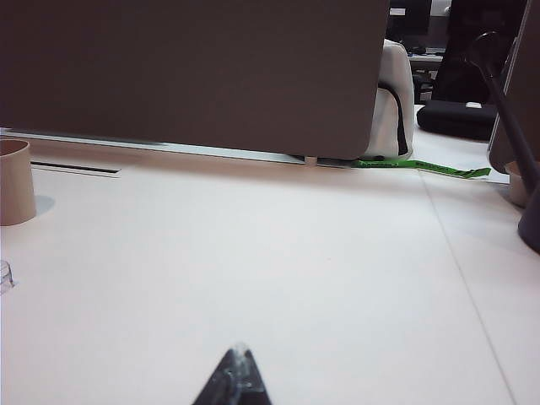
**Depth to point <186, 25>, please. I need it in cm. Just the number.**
64.8

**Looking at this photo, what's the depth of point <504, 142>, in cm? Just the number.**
63.4

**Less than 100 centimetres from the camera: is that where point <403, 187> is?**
Yes

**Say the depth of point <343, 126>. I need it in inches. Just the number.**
26.5

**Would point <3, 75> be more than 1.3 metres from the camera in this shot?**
No

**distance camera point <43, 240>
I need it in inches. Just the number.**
17.8

